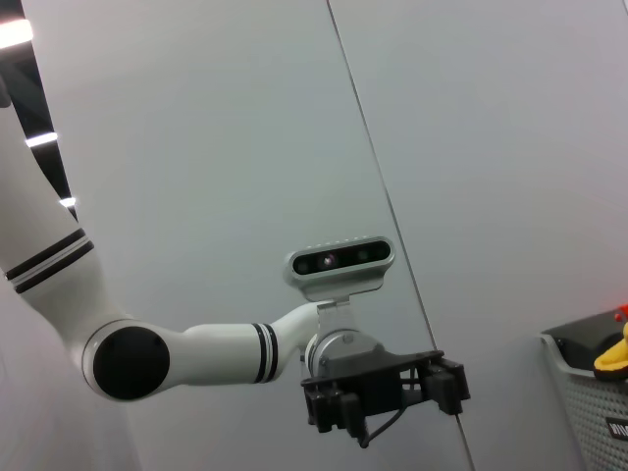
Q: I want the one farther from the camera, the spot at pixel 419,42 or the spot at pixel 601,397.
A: The spot at pixel 419,42
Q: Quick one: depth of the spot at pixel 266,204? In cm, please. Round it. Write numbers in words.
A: Seventy-seven centimetres
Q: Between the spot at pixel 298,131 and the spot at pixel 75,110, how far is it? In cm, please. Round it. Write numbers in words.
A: Twenty-nine centimetres
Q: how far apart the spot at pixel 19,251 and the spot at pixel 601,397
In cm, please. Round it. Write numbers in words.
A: Fifty-six centimetres
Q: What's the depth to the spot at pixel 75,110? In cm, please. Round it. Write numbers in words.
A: Seventy-eight centimetres
